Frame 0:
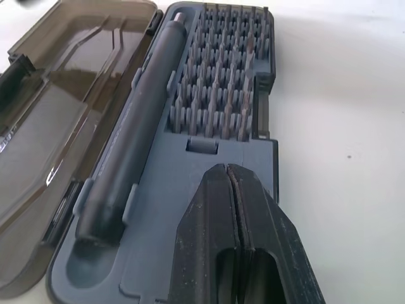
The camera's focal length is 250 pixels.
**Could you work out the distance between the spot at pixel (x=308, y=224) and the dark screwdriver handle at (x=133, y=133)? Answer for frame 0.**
around 9.3 cm

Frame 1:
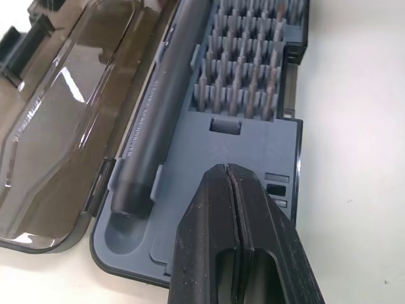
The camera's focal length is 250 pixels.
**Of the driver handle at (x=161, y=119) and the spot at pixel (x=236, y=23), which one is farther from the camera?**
the spot at pixel (x=236, y=23)

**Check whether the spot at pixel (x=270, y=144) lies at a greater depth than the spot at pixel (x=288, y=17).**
no

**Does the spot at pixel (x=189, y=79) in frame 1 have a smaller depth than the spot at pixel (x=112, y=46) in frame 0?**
yes

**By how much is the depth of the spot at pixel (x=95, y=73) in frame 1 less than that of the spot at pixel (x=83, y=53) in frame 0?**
3.0 cm

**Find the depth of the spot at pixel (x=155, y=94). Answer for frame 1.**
around 11.3 cm

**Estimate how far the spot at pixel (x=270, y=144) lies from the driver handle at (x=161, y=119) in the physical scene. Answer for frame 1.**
around 4.8 cm

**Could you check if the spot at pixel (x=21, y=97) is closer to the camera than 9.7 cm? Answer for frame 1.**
no

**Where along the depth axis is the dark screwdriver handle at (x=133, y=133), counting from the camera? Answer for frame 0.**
around 10.5 cm

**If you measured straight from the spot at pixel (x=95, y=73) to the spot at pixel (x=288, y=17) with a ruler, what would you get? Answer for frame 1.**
around 11.6 cm

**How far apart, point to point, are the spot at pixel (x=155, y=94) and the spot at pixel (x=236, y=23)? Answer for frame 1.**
around 6.3 cm

